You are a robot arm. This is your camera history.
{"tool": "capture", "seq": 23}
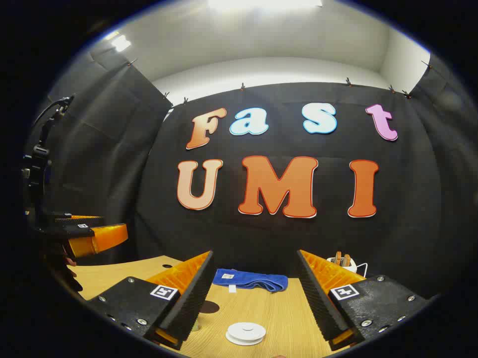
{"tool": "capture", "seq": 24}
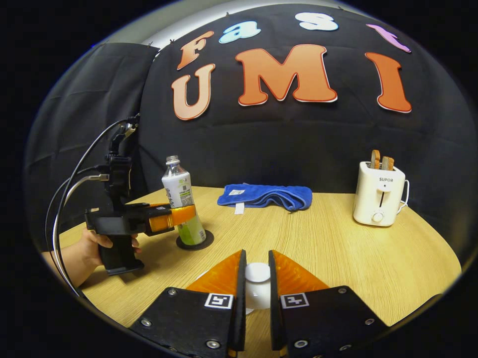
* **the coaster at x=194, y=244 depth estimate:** 33.1 cm.
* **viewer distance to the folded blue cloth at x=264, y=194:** 53.9 cm.
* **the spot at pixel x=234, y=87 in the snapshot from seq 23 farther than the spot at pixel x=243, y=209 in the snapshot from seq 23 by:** 52.1 cm.
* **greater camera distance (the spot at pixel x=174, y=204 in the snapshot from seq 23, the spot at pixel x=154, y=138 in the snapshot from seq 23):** The spot at pixel x=154, y=138 in the snapshot from seq 23.
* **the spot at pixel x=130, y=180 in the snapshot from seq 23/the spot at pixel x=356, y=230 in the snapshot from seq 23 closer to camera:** The spot at pixel x=356, y=230 in the snapshot from seq 23.
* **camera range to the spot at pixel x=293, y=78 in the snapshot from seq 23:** 108.0 cm.
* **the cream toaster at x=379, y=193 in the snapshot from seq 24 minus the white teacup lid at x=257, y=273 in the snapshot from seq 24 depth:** 15.1 cm.
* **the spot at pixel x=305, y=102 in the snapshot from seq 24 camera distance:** 46.5 cm.
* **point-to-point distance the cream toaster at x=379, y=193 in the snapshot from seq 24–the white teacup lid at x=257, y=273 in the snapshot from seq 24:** 35.3 cm.
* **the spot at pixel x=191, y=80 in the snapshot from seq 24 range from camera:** 66.0 cm.
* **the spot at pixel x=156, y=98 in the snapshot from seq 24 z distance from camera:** 82.1 cm.
